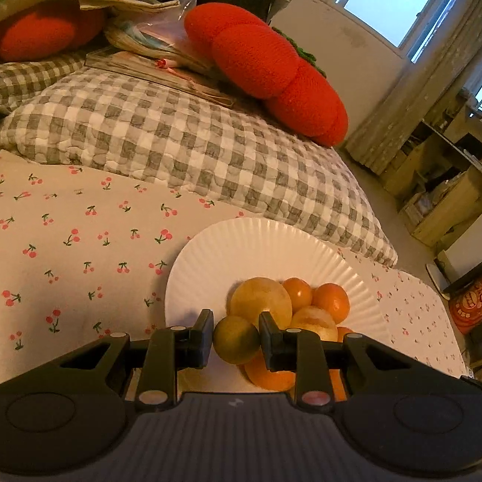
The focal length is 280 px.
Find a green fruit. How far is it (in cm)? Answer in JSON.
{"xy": [236, 340], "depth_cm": 13.7}
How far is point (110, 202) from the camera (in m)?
0.242
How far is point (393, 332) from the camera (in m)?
0.317
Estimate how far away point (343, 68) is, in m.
1.647
